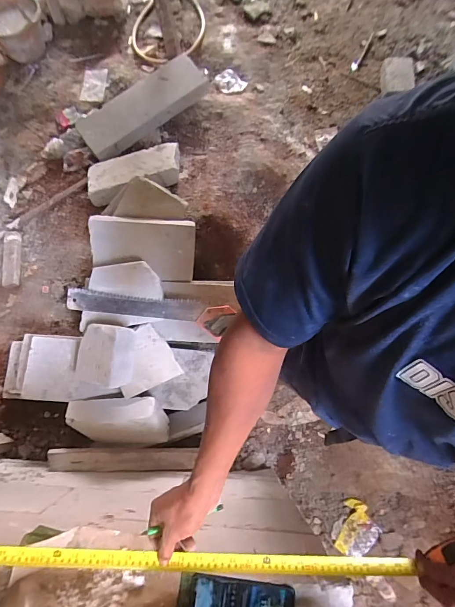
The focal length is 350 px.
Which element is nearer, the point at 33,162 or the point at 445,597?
the point at 445,597

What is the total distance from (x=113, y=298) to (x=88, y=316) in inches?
3.73

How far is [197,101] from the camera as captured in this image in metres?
1.633

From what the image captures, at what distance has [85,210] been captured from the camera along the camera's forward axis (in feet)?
4.735

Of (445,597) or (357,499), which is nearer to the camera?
(445,597)

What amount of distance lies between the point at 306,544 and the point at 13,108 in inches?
81.67

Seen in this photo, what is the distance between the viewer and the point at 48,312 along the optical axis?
1323 millimetres

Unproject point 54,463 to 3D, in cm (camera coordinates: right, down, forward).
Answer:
(-52.9, 48.6, 107.5)

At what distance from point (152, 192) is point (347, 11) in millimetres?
1635

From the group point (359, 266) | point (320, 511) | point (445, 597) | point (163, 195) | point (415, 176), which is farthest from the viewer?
point (320, 511)

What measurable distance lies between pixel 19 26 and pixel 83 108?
16.42 inches

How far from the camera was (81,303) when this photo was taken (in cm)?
105.4

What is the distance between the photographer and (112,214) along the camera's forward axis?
44.89 inches

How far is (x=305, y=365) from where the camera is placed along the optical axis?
51.8cm

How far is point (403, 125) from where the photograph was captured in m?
0.196

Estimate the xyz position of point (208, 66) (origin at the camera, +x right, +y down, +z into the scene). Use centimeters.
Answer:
(-9.7, -120.7, 177.3)

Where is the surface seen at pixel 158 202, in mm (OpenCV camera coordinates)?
(-226, -329, 1144)

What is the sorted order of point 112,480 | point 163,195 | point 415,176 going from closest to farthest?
point 415,176 < point 112,480 < point 163,195

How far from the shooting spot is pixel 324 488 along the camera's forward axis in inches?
52.22

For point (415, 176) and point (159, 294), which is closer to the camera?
point (415, 176)

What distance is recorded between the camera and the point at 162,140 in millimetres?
1600

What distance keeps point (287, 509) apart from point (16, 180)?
1.680m

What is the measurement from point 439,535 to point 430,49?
2.056 metres
